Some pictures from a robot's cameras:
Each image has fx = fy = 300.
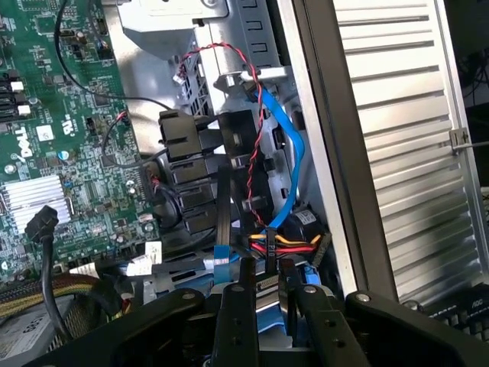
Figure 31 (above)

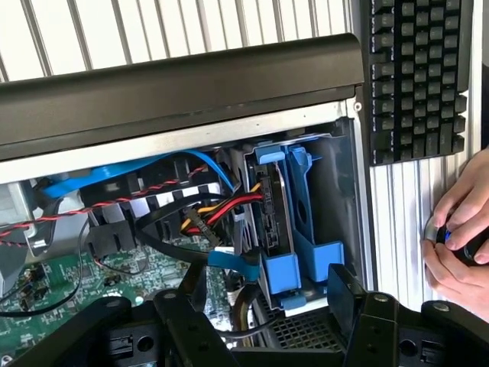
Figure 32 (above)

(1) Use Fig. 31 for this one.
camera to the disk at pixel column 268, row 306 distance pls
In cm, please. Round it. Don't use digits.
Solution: twenty centimetres
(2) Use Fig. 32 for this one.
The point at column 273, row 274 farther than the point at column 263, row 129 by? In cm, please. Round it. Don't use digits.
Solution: three centimetres
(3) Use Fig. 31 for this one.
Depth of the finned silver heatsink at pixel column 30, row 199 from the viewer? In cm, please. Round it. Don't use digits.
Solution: twenty-six centimetres
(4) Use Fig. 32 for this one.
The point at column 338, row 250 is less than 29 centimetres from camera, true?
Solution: yes
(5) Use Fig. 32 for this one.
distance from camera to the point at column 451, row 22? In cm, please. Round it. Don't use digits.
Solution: thirty-two centimetres
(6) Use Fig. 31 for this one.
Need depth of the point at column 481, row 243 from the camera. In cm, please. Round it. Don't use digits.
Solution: forty-nine centimetres
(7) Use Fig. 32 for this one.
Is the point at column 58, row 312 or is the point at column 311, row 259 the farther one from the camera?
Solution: the point at column 58, row 312
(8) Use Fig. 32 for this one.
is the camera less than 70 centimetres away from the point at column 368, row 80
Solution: yes
